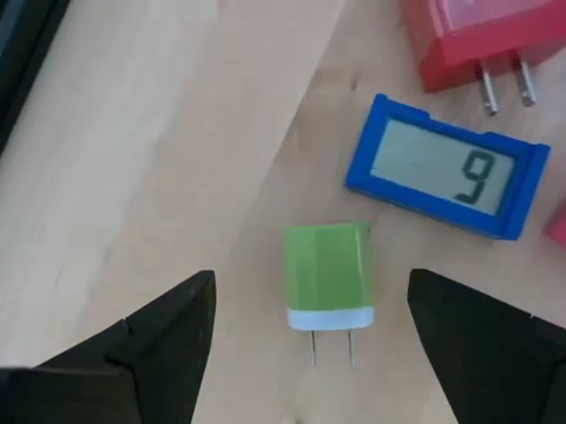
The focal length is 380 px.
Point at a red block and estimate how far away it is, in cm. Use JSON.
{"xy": [467, 31], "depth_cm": 11.9}
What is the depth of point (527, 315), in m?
0.075
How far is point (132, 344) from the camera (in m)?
0.064
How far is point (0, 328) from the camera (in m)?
0.165
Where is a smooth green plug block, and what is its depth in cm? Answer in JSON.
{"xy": [328, 271], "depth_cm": 12.8}
